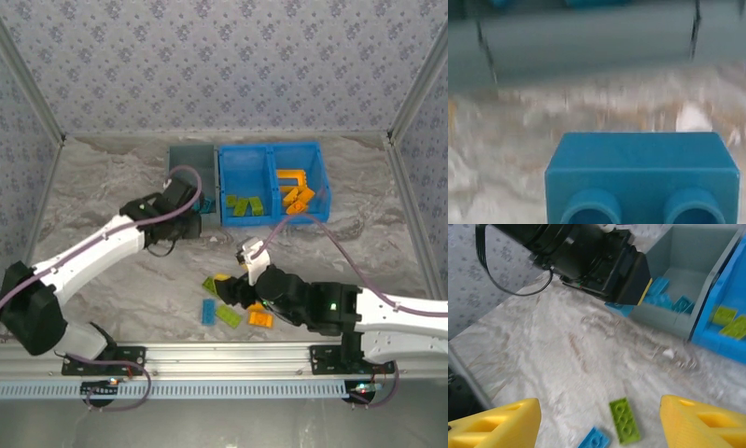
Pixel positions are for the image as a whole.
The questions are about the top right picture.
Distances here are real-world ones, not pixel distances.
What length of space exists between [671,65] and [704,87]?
0.172 feet

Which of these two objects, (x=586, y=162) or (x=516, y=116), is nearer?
(x=586, y=162)

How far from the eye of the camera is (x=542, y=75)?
19.7 centimetres

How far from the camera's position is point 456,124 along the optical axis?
0.782ft

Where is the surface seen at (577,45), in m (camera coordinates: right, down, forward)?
(-0.008, -0.029, 0.187)

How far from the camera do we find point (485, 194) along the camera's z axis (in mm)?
237

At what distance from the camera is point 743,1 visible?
179 mm

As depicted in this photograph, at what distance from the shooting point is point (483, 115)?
23.9cm

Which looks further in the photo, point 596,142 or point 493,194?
point 493,194

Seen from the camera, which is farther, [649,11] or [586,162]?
[649,11]

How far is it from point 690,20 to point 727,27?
0.017 metres

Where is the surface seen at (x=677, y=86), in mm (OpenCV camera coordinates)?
(47, -15, 245)

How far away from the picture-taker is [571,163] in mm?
74

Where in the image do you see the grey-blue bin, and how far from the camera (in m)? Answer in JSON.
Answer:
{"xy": [586, 44], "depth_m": 0.187}

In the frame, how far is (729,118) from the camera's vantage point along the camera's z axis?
245 millimetres

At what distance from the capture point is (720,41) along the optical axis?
0.628 feet

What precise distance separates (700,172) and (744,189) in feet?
0.621
